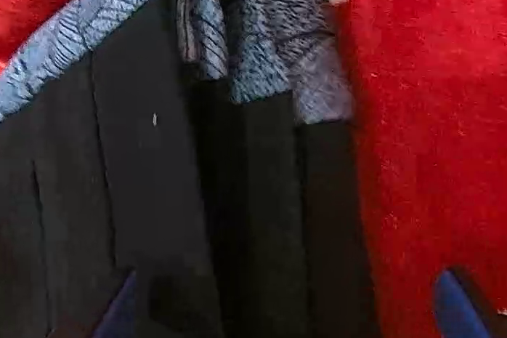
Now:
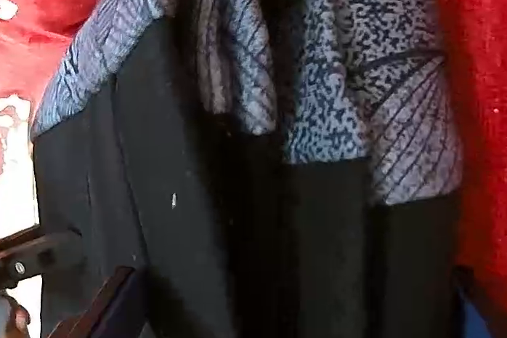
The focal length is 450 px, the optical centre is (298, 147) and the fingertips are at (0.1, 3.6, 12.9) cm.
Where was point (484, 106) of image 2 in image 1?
[365, 73]
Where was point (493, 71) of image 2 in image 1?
[371, 50]
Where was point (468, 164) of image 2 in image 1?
[357, 107]
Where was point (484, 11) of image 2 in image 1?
[364, 11]
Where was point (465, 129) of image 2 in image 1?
[354, 86]
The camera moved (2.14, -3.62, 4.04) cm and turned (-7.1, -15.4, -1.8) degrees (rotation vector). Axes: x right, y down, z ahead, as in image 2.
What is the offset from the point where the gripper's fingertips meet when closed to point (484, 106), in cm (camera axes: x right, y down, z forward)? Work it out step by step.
Same point in image 1: (365, 73)
Lens distortion: large, but it has little effect on this depth
With the camera's turn undone = (365, 73) rotated by (7.1, 15.4, 1.8) degrees = (505, 10)
Parallax in y = 10 − 106 = -96 px
Pixels from centre = 10 − 147 = -137 px
Depth = (focal length × move down − pixels from centre × move ahead) / parallax = (450 × (-3.62) − (-137) × 4.04) / (-96) = (-1629 − (-553.48)) / (-96) = -1075.52 / (-96) = 11.2 cm
Right of the camera ≈ 4.9 cm
Down from the camera ≈ -1.1 cm
From the fingertips = (right, down, depth) − fingertips = (4.9, -1.1, 11.2) − (0.1, 3.6, 12.9) = (4.8, -4.7, -1.7) cm
Between the fingers? no
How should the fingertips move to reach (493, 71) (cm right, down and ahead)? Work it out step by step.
Same point in image 1: (371, 50)
Lens distortion: large, but it has little effect on this depth
With the camera's turn undone = (371, 50) rotated by (7.1, 15.4, 1.8) degrees = (514, -17)
Parallax in y = -17 − 71 = -88 px
Pixels from centre = -17 − 147 = -164 px
Depth = (focal length × move down − pixels from centre × move ahead) / parallax = (450 × (-3.62) − (-164) × 4.04) / (-88) = (-1629 − (-662.56)) / (-88) = -966.44 / (-88) = 11.0 cm
Right of the camera ≈ 5.2 cm
Down from the camera ≈ -2.0 cm
From the fingertips = (right, down, depth) − fingertips = (5.2, -2.0, 11.0) − (0.1, 3.6, 12.9) = (5.1, -5.6, -1.9) cm
Between the fingers? no
